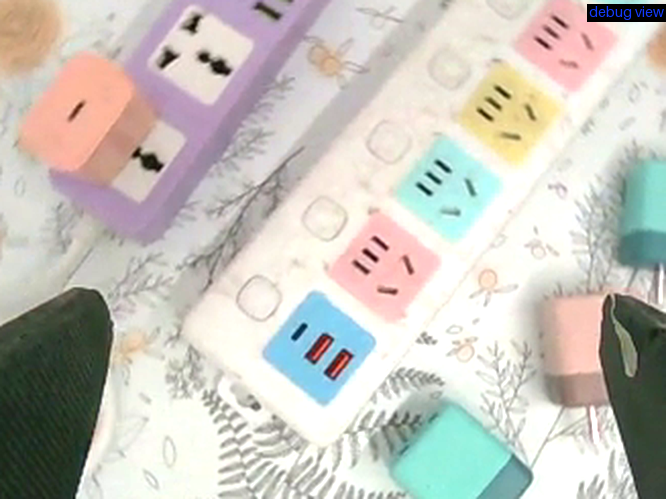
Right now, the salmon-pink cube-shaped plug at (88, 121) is 173 mm from the gripper tips.
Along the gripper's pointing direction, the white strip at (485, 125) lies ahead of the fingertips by 163 mm.
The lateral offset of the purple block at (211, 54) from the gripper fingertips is 60 mm to the left.
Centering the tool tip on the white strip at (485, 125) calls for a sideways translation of 56 mm to the right.
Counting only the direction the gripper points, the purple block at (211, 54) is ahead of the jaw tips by 184 mm.
